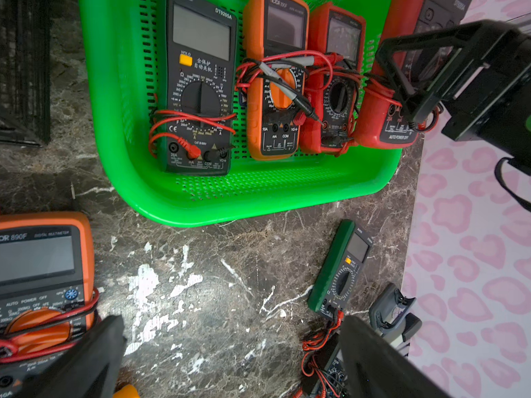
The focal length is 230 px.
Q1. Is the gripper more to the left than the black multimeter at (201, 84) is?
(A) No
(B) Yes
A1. A

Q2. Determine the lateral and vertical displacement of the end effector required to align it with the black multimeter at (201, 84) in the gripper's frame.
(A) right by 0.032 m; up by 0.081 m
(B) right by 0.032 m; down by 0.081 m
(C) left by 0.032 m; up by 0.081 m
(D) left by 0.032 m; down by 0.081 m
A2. C

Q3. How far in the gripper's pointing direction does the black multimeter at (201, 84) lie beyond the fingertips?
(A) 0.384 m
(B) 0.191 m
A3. B

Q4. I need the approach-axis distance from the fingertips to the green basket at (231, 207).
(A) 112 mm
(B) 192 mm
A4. A

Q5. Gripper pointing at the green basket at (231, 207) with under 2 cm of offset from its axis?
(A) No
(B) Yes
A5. B

